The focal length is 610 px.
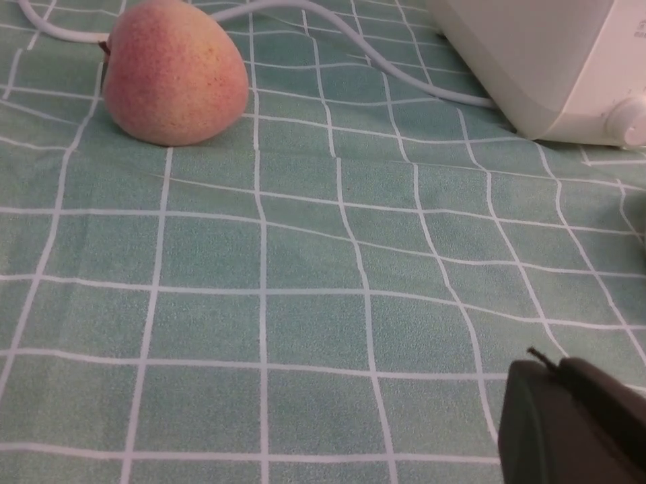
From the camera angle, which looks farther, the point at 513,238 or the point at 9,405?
the point at 513,238

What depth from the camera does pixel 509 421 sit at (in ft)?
0.365

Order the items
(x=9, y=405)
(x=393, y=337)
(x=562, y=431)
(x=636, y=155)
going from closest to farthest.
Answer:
(x=562, y=431), (x=9, y=405), (x=393, y=337), (x=636, y=155)

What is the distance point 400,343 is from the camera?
0.859 feet

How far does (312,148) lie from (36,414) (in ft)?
0.682

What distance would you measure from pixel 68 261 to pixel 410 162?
0.663 feet

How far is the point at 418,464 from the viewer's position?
221 millimetres

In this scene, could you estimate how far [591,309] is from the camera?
308 millimetres

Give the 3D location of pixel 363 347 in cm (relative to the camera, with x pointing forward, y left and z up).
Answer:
(25.5, -1.7, -4.5)

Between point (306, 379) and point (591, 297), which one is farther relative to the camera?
point (591, 297)

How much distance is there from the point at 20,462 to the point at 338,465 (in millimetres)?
104

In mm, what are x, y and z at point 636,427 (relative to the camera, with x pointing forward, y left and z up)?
(89, -45, -27)

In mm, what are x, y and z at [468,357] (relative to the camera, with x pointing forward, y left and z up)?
(265, -63, -50)

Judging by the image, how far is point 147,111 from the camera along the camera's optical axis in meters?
0.308

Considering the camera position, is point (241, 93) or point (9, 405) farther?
point (241, 93)

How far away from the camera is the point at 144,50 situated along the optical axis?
0.299 m

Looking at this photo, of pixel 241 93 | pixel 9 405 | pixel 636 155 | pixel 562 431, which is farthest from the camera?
pixel 636 155

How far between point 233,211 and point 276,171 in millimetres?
46

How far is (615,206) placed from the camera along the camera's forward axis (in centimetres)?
38.3

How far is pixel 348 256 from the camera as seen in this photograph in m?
0.292

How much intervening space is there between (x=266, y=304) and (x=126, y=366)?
64 mm

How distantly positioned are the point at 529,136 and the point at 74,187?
28.7 cm

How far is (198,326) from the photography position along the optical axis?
24.4 cm
